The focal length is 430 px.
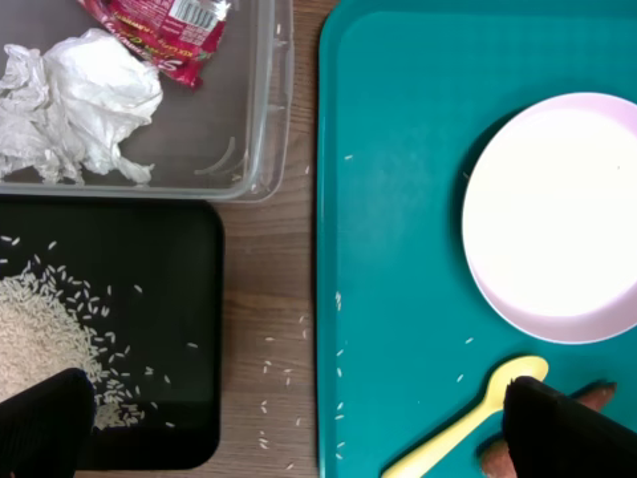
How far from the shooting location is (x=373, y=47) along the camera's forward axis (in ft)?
1.048

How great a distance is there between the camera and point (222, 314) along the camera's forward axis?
0.323m

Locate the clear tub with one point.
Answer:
(252, 146)

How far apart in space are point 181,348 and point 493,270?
24.6 centimetres

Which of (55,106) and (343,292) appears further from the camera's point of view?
(343,292)

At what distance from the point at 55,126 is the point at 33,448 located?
0.246 metres

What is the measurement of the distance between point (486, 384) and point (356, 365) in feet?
0.348

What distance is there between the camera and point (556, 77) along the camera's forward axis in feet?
1.105

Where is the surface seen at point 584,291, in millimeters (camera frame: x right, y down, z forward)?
(211, 42, 350)

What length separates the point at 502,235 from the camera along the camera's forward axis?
33.9cm

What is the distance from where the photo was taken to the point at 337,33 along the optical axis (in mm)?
312

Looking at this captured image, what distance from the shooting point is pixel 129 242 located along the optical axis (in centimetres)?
31.1

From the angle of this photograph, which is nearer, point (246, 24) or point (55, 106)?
point (55, 106)

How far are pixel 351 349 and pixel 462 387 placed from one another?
0.095 metres

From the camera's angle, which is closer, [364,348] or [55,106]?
[55,106]

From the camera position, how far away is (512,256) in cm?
34.1

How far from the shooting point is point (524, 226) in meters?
0.341

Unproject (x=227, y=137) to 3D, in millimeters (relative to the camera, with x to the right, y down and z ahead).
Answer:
(-66, -74, 311)
